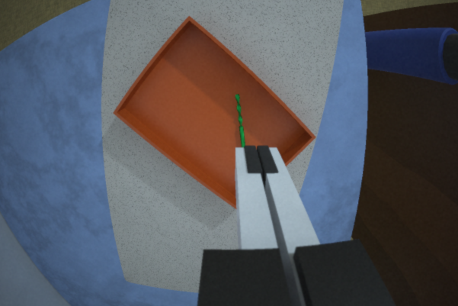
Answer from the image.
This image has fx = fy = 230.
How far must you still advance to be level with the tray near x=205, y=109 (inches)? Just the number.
4.5

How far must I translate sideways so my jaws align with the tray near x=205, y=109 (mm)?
left by 43

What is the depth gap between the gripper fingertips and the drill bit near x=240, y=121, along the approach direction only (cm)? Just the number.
11.2

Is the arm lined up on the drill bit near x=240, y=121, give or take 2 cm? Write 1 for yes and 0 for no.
1

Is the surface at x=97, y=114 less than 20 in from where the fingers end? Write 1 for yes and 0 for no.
1

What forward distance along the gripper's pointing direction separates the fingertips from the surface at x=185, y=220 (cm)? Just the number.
11.3

